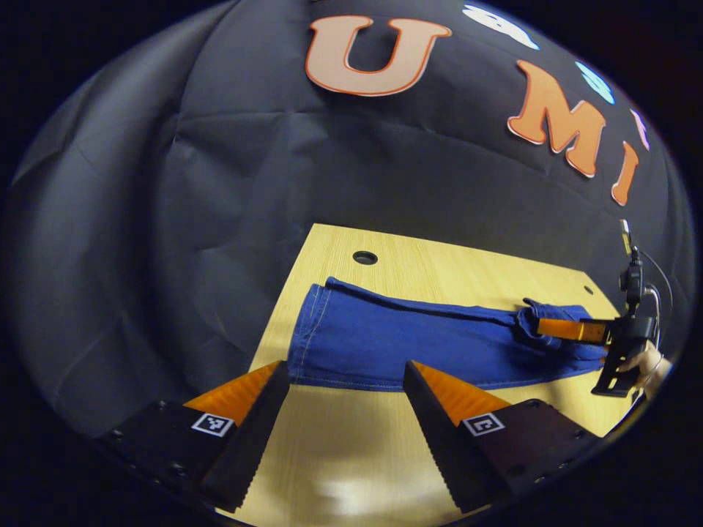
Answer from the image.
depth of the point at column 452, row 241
56.9 centimetres

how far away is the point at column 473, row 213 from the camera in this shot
50.6 centimetres

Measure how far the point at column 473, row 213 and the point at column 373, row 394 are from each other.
49.7 centimetres

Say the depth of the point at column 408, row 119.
37.4 centimetres

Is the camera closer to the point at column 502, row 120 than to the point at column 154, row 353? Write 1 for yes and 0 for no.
1

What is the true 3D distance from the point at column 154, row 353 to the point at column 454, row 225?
88.2 centimetres

